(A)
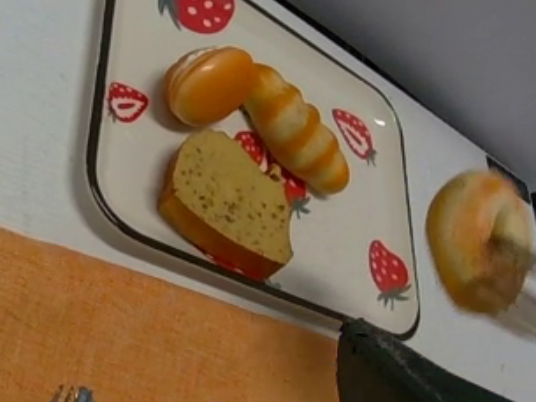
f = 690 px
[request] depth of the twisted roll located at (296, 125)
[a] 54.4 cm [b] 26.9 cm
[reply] a
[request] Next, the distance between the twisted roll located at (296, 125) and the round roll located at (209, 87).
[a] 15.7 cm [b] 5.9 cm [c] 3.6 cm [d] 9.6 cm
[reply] d
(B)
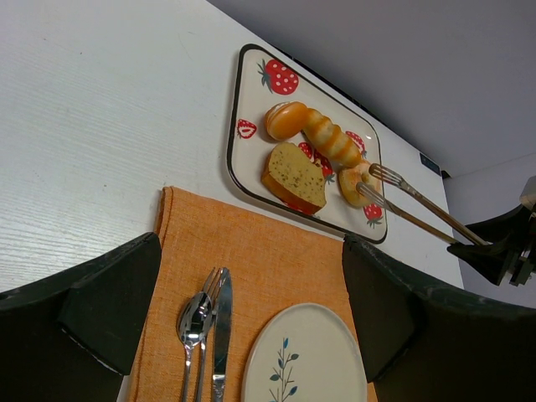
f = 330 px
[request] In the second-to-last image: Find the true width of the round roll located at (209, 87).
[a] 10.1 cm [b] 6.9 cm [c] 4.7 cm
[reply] b
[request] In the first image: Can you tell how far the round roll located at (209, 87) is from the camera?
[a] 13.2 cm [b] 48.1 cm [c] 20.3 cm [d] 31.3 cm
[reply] b
